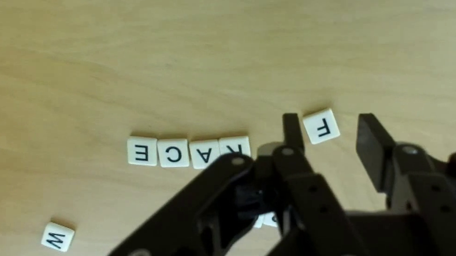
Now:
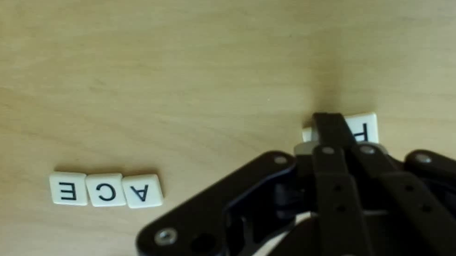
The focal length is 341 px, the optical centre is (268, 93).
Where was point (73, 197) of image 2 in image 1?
[145, 158]
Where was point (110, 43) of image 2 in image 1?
[186, 28]
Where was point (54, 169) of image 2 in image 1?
[131, 134]
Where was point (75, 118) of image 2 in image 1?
[152, 90]
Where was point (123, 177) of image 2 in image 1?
[189, 141]
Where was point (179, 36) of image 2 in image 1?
[243, 22]
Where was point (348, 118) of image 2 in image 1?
[380, 93]
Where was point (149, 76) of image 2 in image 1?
[216, 56]
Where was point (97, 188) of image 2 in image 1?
[166, 151]
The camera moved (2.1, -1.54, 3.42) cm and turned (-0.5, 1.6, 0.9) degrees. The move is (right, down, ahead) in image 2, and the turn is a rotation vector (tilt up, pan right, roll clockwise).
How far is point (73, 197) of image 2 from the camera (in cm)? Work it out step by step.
Match in image 1: (145, 158)
Lens distortion: small
With the camera's turn undone = (145, 158) rotated by (0.5, -1.6, -0.9) degrees = (135, 158)
Parallax in x = 135 - 73 = 62 px
Pixels from centre = 135 - 268 = -133 px
Depth = (focal length × move right - pixels from centre × move ahead) / parallax = (341 × 2.1 - (-133) × 3.42) / 62 = (716.1 - (-454.86)) / 62 = 1170.96 / 62 = 18.9 cm
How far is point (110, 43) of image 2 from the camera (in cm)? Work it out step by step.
Match in image 1: (186, 28)
Lens distortion: small
With the camera's turn undone = (186, 28) rotated by (0.5, -1.6, -0.9) degrees = (175, 26)
Parallax in x = 175 - 110 = 65 px
Pixels from centre = 175 - 268 = -93 px
Depth = (focal length × move right - pixels from centre × move ahead) / parallax = (341 × 2.1 - (-93) × 3.42) / 65 = (716.1 - (-318.06)) / 65 = 1034.16 / 65 = 15.9 cm
